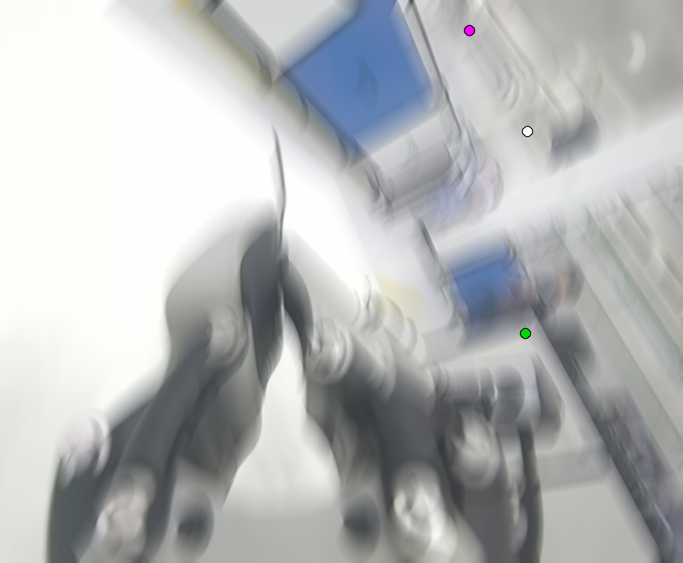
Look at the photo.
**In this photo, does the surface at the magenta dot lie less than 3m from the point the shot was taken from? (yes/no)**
No.

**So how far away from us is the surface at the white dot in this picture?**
The depth is 5.20m.

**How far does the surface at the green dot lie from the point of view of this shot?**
1.12m, roughly.

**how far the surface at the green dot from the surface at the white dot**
Straight line: 4.92m.

